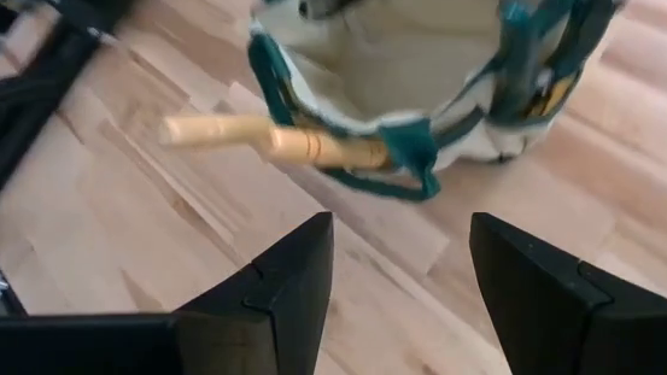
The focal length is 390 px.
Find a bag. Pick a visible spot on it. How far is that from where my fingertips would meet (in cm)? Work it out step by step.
Where the fingertips would meet: at (410, 226), depth ≈ 10.9 cm
Bag: at (421, 46), depth ≈ 35.5 cm
Forward = object depth - fingertip depth = 35.5 - 10.9 = 24.6 cm
Right of the fingertips ≈ 3.4 cm
Down from the fingertips ≈ -12.1 cm
Distance = √(forward² + right² + down²) = √(24.6² + 3.4² + (-12.1)²) = 27.6 cm
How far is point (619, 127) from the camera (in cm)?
29.0
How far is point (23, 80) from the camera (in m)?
0.47
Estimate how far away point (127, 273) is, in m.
0.41
